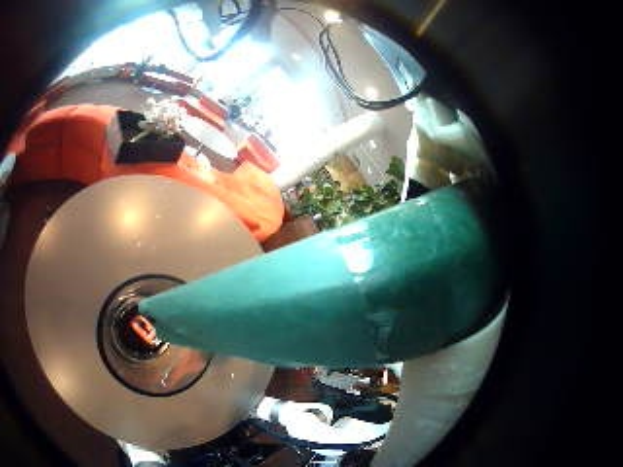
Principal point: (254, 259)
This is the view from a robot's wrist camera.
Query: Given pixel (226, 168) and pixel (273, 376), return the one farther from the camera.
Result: Pixel (226, 168).
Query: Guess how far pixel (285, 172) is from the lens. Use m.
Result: 2.62 meters.
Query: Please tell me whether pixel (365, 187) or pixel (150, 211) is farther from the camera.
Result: Pixel (365, 187).
